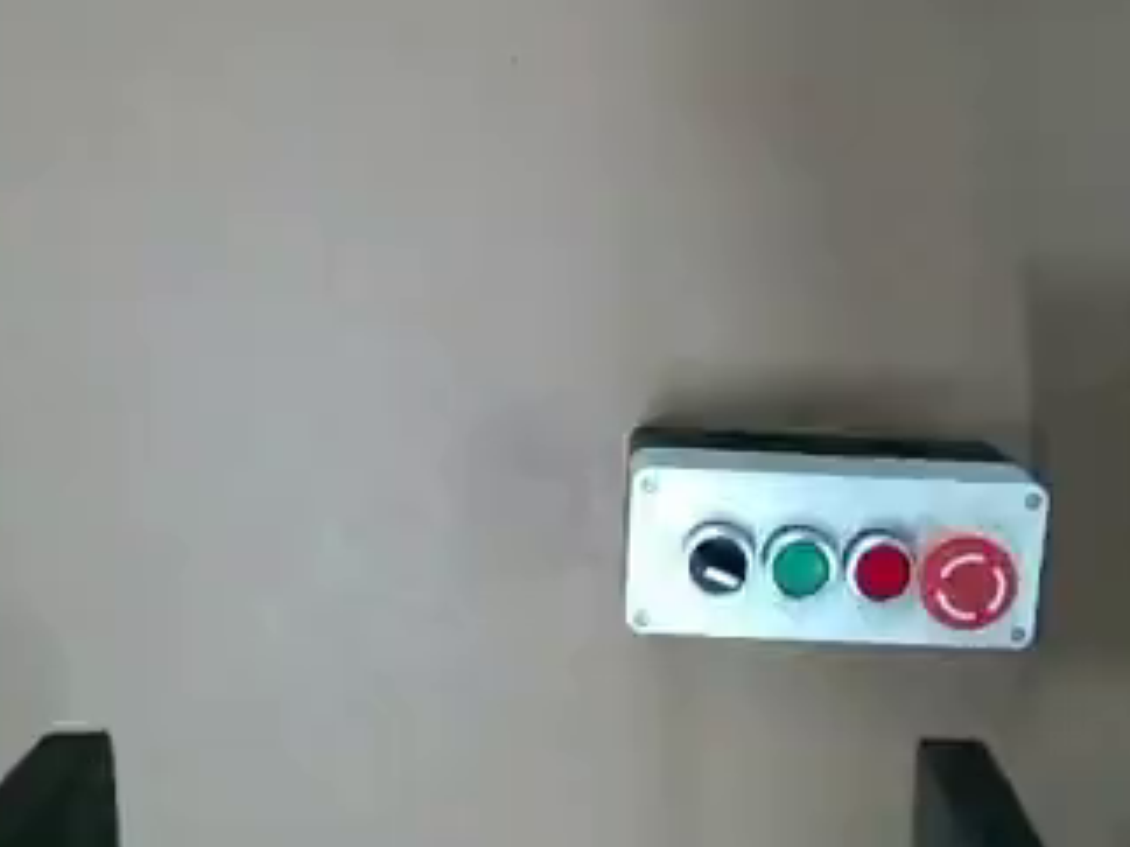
To give the red button at (967, 572) more sideways clearance from the green button at (795, 565), which way should the red button at (967, 572) be slid in the image, left or right?
Answer:
right
Someone told to hand over the left one of the red button at (967, 572) and the green button at (795, 565), as seen in this photo, gives the red button at (967, 572). Was that wrong?
Answer:
yes
